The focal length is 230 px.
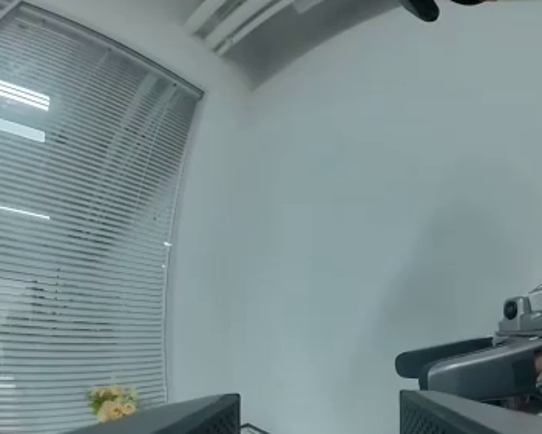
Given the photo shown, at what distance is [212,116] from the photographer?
1330 mm

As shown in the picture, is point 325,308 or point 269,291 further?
point 269,291

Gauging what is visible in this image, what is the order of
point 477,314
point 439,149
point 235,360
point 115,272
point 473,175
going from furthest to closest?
point 235,360
point 115,272
point 439,149
point 473,175
point 477,314

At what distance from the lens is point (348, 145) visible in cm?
85.3

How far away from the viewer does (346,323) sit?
627mm

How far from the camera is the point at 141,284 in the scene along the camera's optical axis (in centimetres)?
85.4

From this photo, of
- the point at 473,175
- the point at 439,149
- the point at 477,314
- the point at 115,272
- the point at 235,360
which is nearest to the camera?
the point at 477,314

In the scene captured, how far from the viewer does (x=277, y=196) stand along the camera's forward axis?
1.029m

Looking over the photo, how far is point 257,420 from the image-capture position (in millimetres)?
744

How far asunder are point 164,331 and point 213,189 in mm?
683

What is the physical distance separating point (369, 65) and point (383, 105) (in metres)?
0.285

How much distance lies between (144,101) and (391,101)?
106.6 centimetres

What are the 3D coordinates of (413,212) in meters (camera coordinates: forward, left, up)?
(0.600, -0.403, 0.031)

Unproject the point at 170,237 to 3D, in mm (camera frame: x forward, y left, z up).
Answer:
(990, 421, -71)

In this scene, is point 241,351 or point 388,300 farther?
point 241,351

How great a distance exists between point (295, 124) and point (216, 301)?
2.908 feet

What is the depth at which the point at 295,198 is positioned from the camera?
94.8cm

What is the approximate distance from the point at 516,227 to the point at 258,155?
1.117 metres

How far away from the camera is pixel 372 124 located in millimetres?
810

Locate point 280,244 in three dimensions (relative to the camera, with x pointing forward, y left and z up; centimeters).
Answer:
(92.7, -3.4, -10.8)

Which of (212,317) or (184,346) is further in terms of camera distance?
(212,317)

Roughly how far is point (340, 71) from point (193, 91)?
760mm

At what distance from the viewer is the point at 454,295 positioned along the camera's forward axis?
0.441 metres
